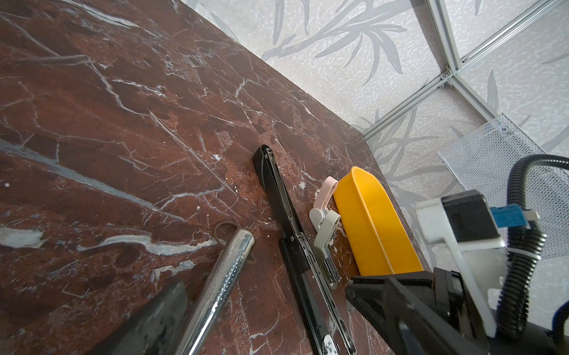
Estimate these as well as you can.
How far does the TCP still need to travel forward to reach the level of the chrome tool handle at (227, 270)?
0.066 m from the fingertips.
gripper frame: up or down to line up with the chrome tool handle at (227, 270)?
You'd move down.
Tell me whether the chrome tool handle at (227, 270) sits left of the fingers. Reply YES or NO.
YES
